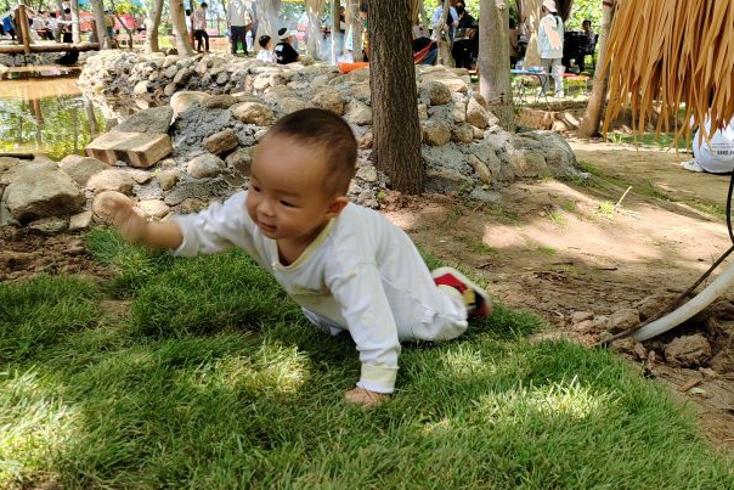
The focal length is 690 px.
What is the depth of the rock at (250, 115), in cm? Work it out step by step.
Edges: (231, 110), (273, 117)
Actual size ~ 31.3 cm
Apparent size = sqrt((273 - 231)**2 + (117 - 110)**2) = 43 px
Distance = focal length * actual size / apparent size = 690 * 31.3 / 43 = 502.3 cm
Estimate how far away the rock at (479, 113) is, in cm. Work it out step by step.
Edges: (474, 98), (475, 127)
Actual size ~ 23.3 cm
Apparent size = sqrt((475 - 474)**2 + (127 - 98)**2) = 29 px
Distance = focal length * actual size / apparent size = 690 * 23.3 / 29 = 554.4 cm
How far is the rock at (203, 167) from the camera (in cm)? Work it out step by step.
Edges: (186, 165), (225, 165)
Actual size ~ 25.1 cm
Apparent size = 225 - 186 = 39 px
Distance = focal length * actual size / apparent size = 690 * 25.1 / 39 = 444.1 cm
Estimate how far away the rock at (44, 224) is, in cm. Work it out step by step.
Edges: (24, 226), (69, 222)
Actual size ~ 23.9 cm
Apparent size = sqrt((69 - 24)**2 + (226 - 222)**2) = 45 px
Distance = focal length * actual size / apparent size = 690 * 23.9 / 45 = 366.5 cm
